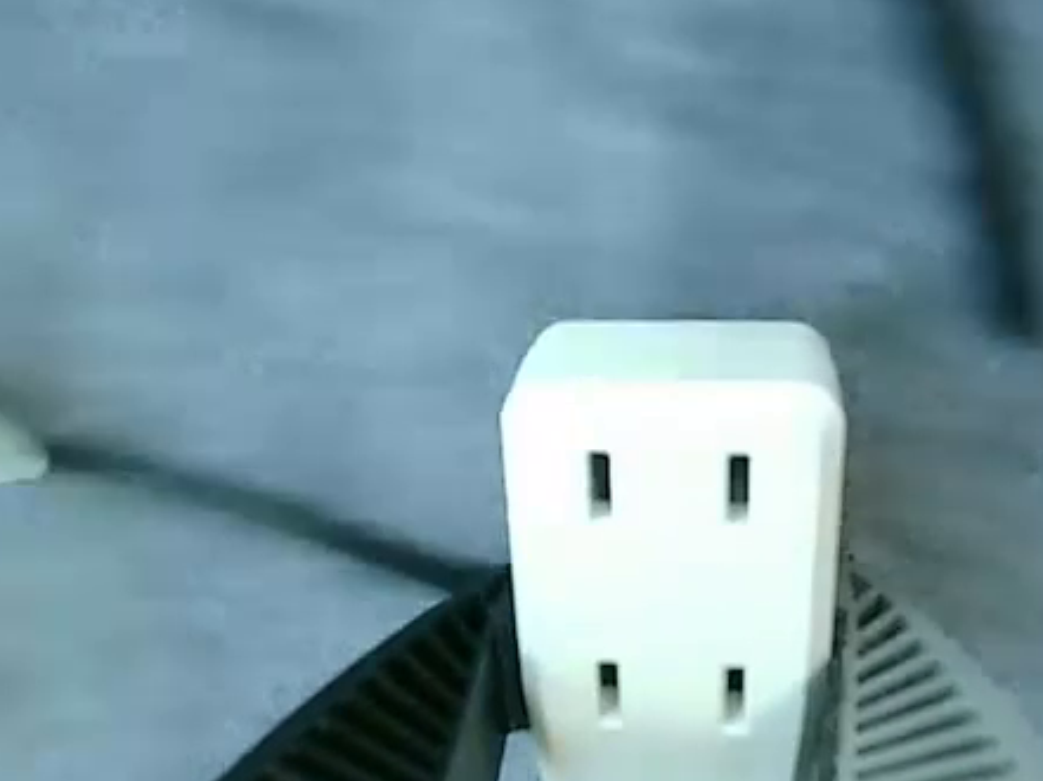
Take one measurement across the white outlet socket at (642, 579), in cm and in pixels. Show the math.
Real size: about 3.3 cm
Edges: (512, 578), (836, 582)
Size in the image = sqrt((836 - 512)^2 + (582 - 578)^2) = 324 px
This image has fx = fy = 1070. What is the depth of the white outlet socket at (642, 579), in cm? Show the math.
Distance from the camera = focal length * real size / size in the image = 1070 * 3.3 / 324 = 10.9 cm
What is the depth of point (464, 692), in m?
0.109
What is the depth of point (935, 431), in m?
0.120
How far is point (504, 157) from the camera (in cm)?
11.6
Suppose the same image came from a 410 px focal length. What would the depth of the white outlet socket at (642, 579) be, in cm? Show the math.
Distance from the camera = focal length * real size / size in the image = 410 * 3.3 / 324 = 4.2 cm
